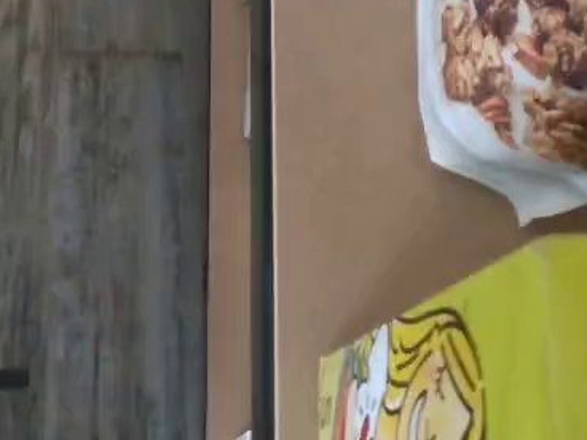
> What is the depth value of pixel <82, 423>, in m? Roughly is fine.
0.96
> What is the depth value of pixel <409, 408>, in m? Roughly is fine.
0.18
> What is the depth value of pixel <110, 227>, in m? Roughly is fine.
1.02
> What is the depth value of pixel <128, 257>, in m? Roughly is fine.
1.01
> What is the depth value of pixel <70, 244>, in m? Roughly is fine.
1.01
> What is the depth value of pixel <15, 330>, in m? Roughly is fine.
0.98
